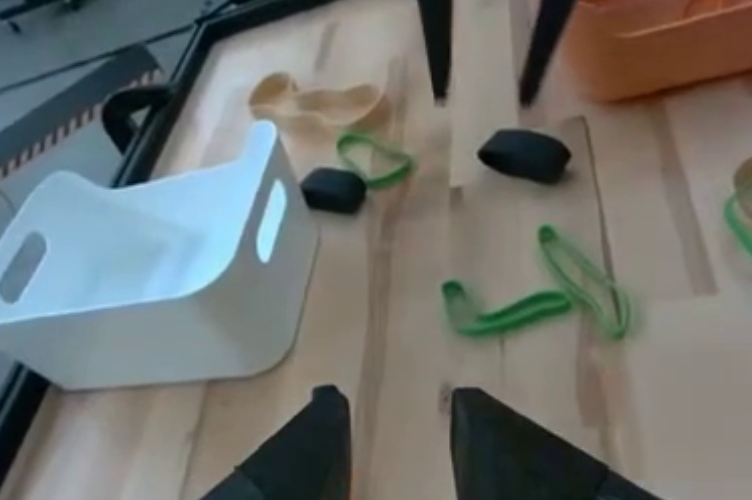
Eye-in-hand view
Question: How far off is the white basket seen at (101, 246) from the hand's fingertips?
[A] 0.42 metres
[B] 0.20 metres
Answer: [A]

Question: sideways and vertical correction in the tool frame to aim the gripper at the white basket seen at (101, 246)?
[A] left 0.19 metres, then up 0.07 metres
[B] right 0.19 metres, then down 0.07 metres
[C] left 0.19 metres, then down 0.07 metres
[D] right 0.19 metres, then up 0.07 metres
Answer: [C]

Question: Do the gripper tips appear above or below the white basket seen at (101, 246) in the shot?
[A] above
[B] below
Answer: [B]

